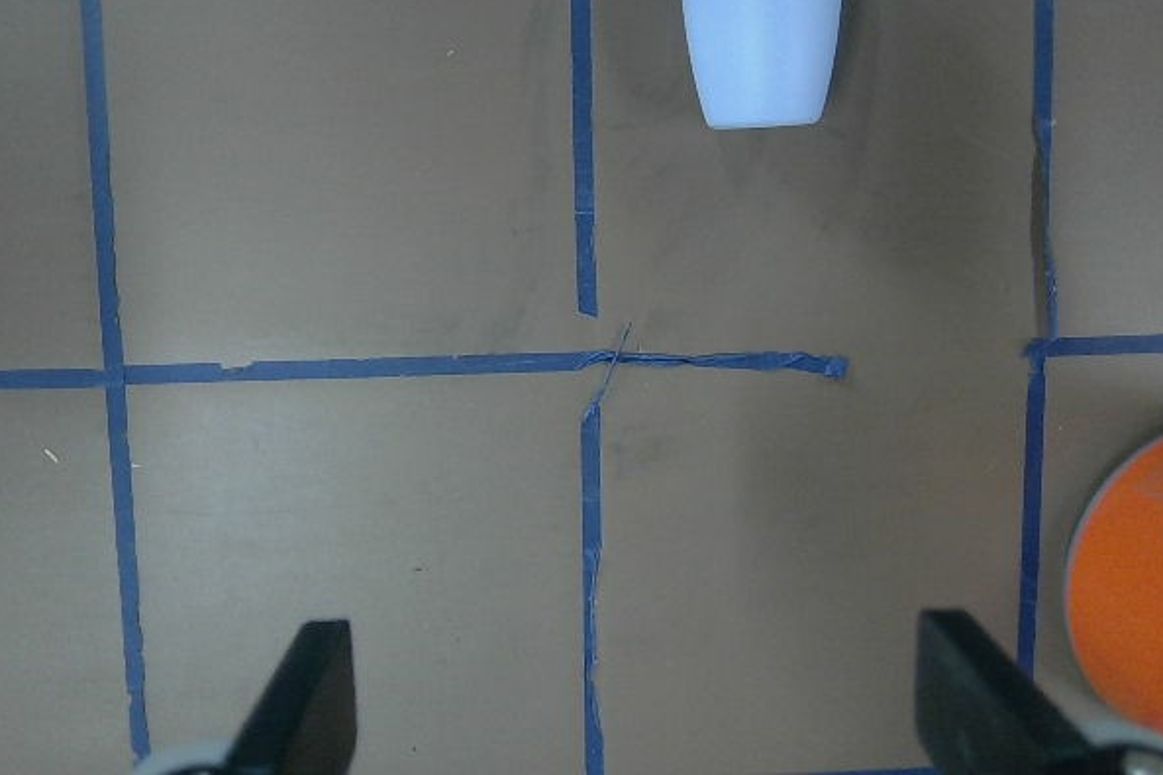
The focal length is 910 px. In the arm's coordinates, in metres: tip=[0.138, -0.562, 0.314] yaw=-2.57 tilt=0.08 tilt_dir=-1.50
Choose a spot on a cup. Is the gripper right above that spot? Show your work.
Cup: at (763, 0)
Spot straight below the gripper: (566, 395)
Error right in the image ~ 0.086 m
Error up in the image ~ 0.182 m
Image right, in the arm's axes = (cos(yaw), sin(yaw)) = (cos(-2.57), sin(-2.57)) = (-0.841, -0.541)
Image up, in the arm's axes = (-sin(yaw), cos(yaw)) = (0.541, -0.841)
Move = error right * image right + error up * image up = 0.086 * (-0.841, -0.541) + 0.182 * (0.541, -0.841) = (0.026, -0.200) m
Target = tip + move = (0.138, -0.562) + (0.026, -0.200) = (0.164, -0.762) m
Length of the move = sqrt(0.026**2 + (-0.200)**2) = 0.202 m
Lined up (within 0.02 m)? 0.202 >= 0.02, so no
